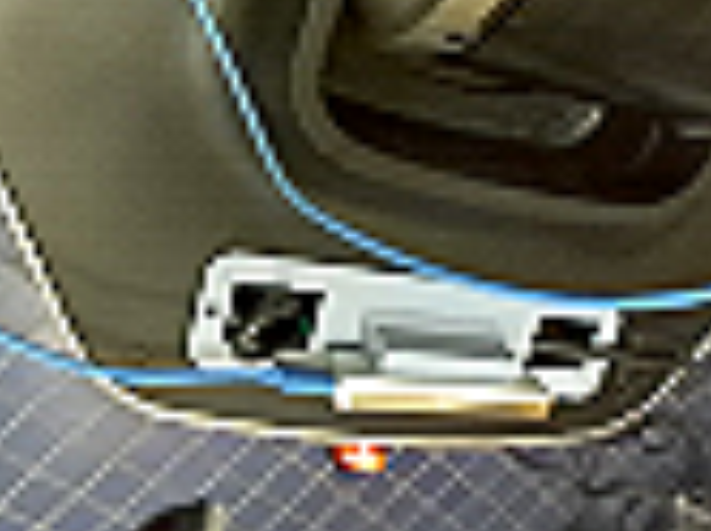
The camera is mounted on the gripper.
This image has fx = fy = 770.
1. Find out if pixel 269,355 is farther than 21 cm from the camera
Yes
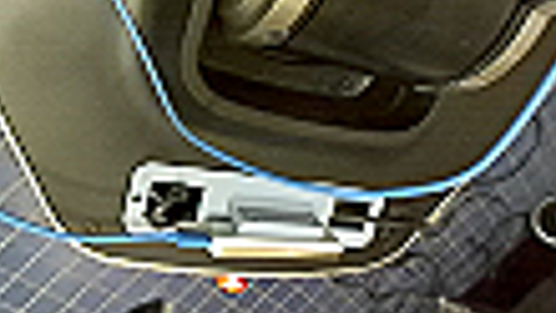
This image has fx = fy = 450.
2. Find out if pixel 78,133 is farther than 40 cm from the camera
No
